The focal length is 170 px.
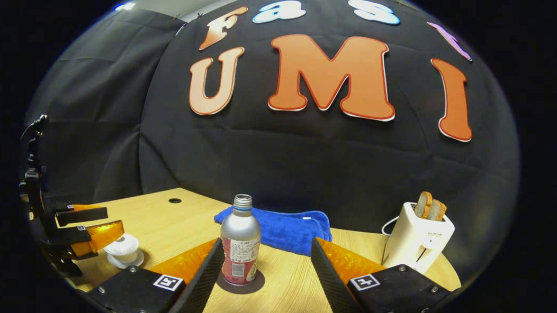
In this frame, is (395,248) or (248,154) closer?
(395,248)

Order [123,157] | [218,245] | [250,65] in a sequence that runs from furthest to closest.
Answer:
[123,157], [250,65], [218,245]

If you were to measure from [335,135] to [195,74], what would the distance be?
0.637 metres

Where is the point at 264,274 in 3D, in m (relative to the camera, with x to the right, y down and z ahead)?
(-0.022, 0.252, 0.251)

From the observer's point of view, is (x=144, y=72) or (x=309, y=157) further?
(x=144, y=72)

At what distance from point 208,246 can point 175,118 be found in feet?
2.369

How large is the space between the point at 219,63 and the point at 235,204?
61.0cm

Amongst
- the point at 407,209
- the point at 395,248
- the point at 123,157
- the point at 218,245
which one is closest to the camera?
the point at 218,245

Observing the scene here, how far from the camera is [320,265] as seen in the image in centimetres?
10.1

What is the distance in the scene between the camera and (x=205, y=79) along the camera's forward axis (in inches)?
22.52

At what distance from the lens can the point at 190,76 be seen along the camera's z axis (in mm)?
609

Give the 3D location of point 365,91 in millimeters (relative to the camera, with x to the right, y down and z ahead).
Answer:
(210, -181, 348)

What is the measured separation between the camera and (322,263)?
0.097 m

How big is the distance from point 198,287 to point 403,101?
49.5cm

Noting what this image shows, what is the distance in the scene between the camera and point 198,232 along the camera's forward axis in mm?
351

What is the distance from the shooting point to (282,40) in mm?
422

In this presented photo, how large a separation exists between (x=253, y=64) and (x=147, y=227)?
619 millimetres

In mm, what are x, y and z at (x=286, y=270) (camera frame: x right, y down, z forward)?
(20, 255, 266)

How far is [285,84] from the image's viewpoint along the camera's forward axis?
1.407 feet

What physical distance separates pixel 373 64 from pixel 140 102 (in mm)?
1093

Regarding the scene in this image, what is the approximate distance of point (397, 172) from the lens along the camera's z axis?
35.3cm

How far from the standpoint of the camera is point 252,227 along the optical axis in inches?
7.73

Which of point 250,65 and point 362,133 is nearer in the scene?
point 362,133
